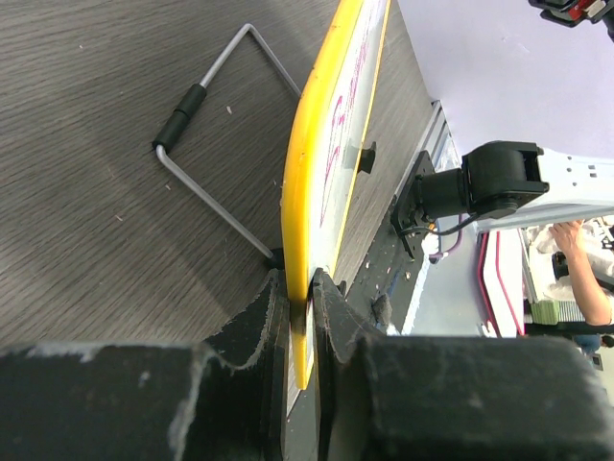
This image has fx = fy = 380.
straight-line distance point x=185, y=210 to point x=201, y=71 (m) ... 0.10
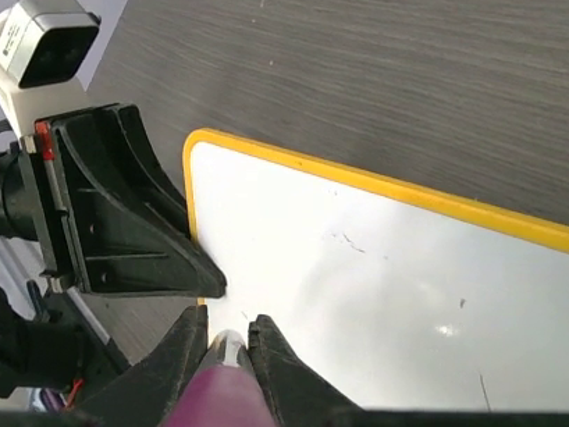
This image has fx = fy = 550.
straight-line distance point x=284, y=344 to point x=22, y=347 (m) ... 0.40
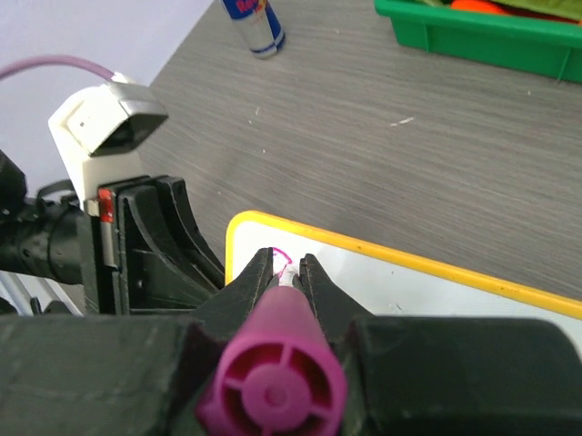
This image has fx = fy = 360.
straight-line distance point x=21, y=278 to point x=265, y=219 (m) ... 0.49
